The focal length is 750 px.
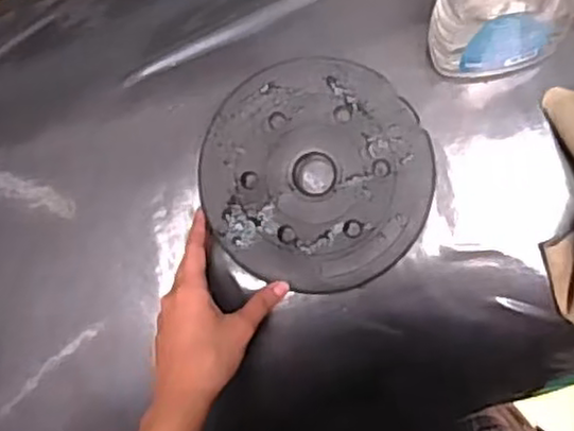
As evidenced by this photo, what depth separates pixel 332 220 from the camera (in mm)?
558

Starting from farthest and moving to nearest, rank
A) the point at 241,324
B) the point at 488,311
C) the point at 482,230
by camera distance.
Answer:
the point at 482,230 → the point at 488,311 → the point at 241,324

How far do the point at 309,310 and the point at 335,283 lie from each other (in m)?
0.044

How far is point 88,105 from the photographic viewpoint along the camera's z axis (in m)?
0.614

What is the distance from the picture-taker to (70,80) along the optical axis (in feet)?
2.029

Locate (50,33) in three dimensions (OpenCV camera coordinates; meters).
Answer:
(-0.198, -0.153, 0.635)

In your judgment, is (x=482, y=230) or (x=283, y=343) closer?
(x=283, y=343)

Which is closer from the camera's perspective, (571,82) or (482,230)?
(571,82)

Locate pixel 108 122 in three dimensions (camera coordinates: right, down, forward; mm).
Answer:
(-144, -75, 612)

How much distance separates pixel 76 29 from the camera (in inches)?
24.91

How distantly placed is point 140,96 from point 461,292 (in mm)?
300

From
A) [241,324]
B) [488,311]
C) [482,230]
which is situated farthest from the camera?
[482,230]

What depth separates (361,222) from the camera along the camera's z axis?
0.555 meters

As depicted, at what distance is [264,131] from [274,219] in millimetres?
66

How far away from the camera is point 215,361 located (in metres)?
0.498

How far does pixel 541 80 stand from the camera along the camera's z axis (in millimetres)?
573

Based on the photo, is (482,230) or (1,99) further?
(482,230)

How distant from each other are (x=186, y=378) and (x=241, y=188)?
0.494 feet

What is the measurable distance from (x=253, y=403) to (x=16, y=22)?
38.0 cm

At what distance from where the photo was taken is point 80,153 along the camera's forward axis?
60.9 cm

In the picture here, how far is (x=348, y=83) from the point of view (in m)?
0.559

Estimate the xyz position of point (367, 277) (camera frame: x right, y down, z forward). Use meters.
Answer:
(0.059, 0.046, 0.552)

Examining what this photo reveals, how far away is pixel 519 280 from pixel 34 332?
0.381m
